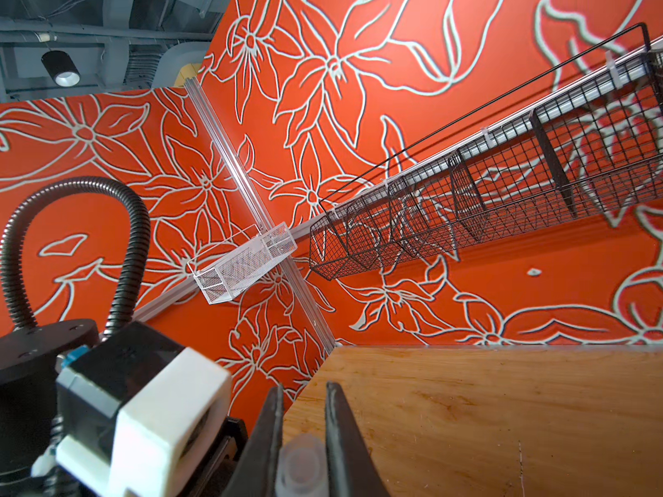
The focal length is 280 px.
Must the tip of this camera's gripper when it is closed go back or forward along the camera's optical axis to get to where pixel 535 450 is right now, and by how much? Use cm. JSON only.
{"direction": "forward", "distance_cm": 33.9}

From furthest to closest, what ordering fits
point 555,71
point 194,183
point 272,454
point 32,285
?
point 194,183, point 32,285, point 555,71, point 272,454

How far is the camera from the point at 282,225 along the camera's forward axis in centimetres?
78.9

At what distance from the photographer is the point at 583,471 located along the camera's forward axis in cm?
39.2

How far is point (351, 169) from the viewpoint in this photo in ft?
2.18

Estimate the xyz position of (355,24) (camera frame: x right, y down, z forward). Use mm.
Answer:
(44, -402, 528)

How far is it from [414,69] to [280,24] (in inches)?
12.99

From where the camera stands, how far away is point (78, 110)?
60.7cm

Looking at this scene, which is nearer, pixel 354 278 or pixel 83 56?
pixel 354 278

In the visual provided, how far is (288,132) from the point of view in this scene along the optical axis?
2.374ft

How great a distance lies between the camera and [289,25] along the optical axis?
1.956 ft

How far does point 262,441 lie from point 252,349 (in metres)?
0.80

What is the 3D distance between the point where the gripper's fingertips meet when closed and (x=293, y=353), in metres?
0.85

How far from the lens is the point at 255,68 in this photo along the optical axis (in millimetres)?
694

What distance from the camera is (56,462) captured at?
0.304ft

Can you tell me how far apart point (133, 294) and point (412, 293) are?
0.69 metres

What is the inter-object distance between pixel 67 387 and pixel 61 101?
2.743 feet

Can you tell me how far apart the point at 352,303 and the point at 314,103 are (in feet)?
1.76

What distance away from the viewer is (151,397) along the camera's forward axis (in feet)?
0.27

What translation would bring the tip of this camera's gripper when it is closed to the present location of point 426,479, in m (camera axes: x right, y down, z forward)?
(0.156, 0.290, 0.367)

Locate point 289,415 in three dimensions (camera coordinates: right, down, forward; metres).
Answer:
(-0.106, 0.380, 0.680)

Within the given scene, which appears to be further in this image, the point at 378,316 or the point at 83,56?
the point at 83,56

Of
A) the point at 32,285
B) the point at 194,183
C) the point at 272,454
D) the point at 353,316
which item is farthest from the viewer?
the point at 353,316

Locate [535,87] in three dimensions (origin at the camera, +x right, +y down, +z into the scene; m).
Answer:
(0.300, -0.225, 0.439)

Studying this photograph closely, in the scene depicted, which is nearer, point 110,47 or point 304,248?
point 304,248

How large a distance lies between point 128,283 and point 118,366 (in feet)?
0.13

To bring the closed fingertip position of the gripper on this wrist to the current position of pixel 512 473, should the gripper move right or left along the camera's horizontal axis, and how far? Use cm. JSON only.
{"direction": "right", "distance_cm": 25.9}
